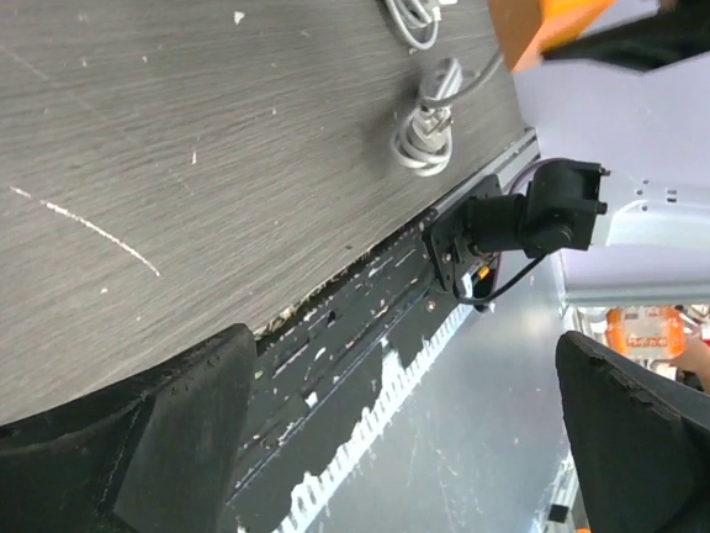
Find the distance between point [570, 487] and the camera. I need it in m.
Answer: 0.853 m
Find the distance between point [589, 122] and the camera. I need it in m.
Answer: 0.759 m
Find the distance between point [319, 59] and the camera. I need it in m.
Answer: 0.415 m
Find the distance between point [5, 256] and the camera. I need it in m.
Answer: 0.245 m
Find the distance between point [597, 243] and the camera. I need it in m.
Answer: 0.491 m
Find the distance between point [644, 417] and the camera. I need it in m.
Answer: 0.085 m
Looking at this photo, what's the depth of point [204, 413]? I need it in m.
Answer: 0.113 m
Tell me how far it is between point [589, 122] and point [597, 243]. I need it in m.
Answer: 0.350 m
